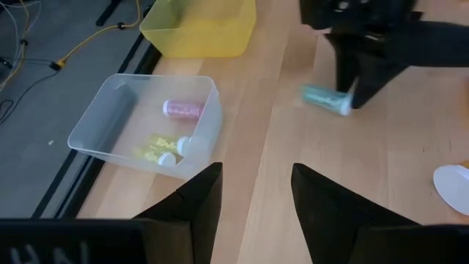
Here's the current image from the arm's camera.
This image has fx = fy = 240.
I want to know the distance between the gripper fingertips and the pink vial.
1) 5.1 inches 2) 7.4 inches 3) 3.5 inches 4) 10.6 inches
4)
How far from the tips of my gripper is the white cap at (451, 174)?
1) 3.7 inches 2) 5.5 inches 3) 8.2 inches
3)
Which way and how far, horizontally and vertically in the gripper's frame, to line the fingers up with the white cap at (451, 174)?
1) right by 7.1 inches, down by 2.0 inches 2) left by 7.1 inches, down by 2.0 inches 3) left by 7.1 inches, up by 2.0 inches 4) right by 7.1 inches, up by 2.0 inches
1)
